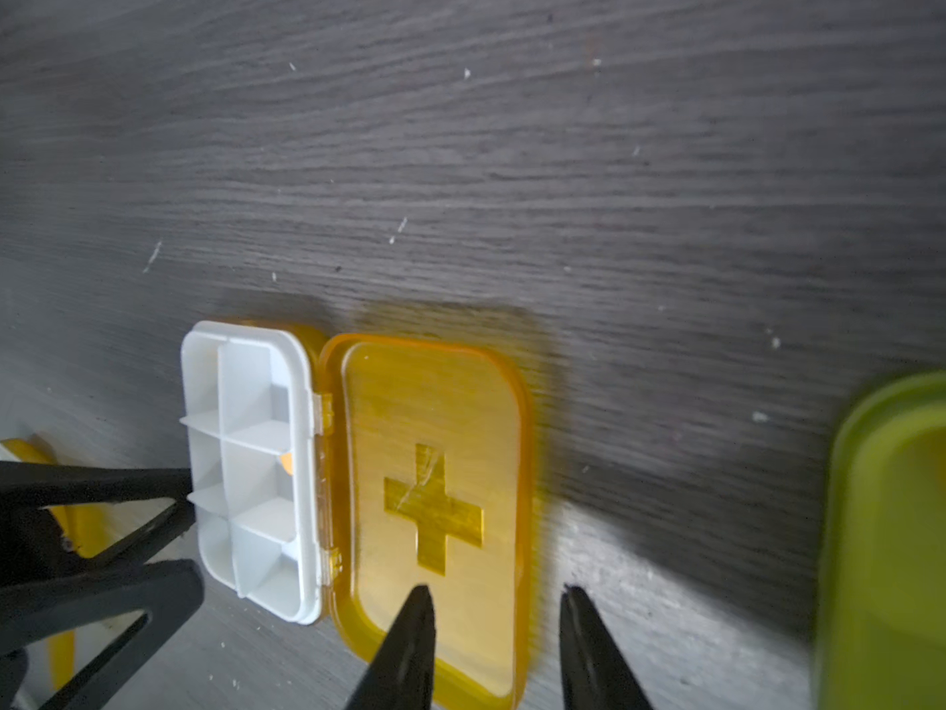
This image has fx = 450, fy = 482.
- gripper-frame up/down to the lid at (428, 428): 0.011 metres up
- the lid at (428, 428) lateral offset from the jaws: 0.025 metres left
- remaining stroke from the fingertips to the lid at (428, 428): 0.044 metres
